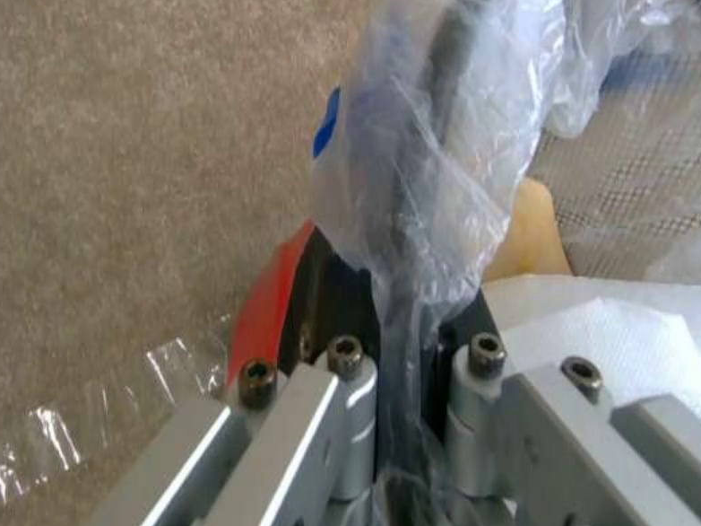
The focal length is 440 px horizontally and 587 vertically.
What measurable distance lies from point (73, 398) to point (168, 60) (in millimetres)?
238

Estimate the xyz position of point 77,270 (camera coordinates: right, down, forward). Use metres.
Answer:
(-0.233, 0.005, 0.370)

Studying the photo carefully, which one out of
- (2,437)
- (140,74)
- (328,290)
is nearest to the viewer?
(328,290)

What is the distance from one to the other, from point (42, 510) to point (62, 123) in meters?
0.242

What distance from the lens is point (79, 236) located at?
0.372 metres

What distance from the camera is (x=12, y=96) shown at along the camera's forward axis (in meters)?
0.369

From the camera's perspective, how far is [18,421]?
0.351 m

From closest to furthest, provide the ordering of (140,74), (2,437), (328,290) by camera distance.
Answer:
(328,290) → (2,437) → (140,74)

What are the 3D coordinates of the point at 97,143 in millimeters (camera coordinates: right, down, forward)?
(-224, -79, 382)

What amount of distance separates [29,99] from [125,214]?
0.361 ft

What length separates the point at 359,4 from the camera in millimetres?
465

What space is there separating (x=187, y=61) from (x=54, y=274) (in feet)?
0.602

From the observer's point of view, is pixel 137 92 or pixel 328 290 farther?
pixel 137 92

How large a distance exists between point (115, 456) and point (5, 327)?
11.9 centimetres

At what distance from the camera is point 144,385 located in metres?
0.377

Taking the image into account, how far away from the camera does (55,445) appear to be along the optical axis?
14.03 inches

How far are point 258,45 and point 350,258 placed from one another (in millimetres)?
366

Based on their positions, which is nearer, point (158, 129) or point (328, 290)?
point (328, 290)

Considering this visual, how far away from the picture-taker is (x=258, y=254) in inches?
16.20

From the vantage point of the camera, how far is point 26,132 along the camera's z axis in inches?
14.53

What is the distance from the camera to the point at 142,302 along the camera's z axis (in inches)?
15.02

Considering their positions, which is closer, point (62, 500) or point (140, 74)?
point (62, 500)

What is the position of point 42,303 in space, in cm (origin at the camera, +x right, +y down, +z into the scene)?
(-25.7, 2.6, 36.2)
